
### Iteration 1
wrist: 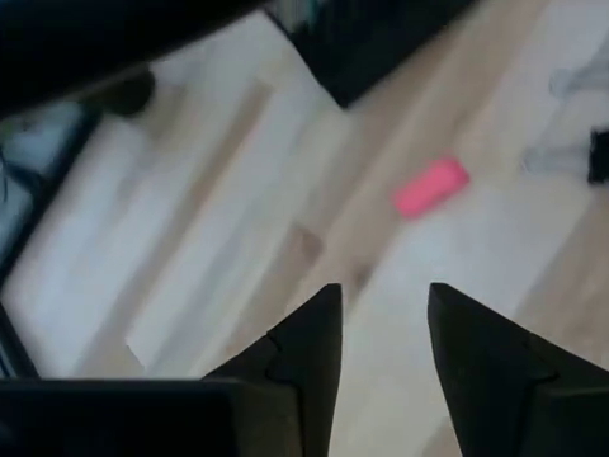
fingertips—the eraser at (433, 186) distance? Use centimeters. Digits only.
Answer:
17.5

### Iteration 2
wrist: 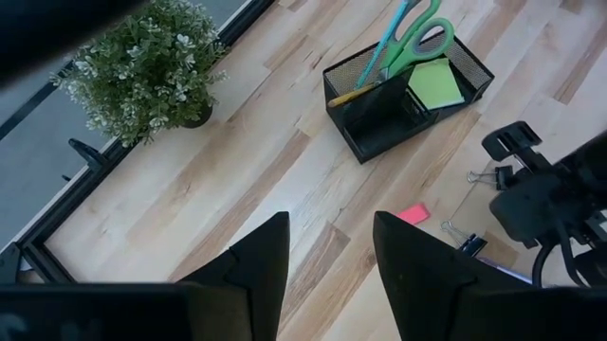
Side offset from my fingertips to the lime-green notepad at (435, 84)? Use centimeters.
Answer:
18.3 right
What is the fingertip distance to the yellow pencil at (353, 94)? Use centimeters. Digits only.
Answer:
29.9
